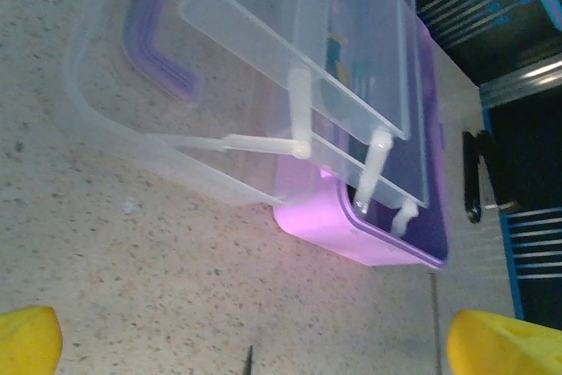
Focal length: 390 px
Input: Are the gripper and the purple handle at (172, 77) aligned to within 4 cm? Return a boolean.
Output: False
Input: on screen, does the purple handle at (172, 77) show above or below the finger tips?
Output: In the image, the purple handle at (172, 77) is above the finger tips.
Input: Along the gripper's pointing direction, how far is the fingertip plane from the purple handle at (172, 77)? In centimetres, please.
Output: Looking down the gripper's axis, the fingertips are behind the purple handle at (172, 77) by 19.6 cm.
